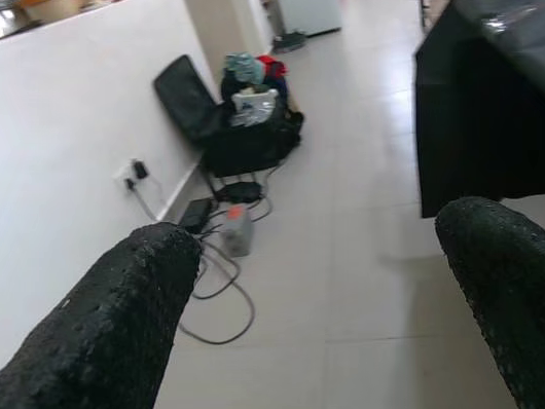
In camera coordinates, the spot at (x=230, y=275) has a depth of 1.257 metres.
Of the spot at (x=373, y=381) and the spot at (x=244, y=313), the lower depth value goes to the spot at (x=373, y=381).
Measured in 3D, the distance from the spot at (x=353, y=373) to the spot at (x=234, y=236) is 0.557 metres.
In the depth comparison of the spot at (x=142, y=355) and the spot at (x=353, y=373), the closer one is the spot at (x=142, y=355).
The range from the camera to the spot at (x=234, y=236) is 1.287 metres.
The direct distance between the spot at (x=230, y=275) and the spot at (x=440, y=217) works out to 1.183 metres.
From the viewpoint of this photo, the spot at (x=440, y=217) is 0.104 metres away.
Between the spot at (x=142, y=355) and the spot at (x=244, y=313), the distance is 1.076 metres.
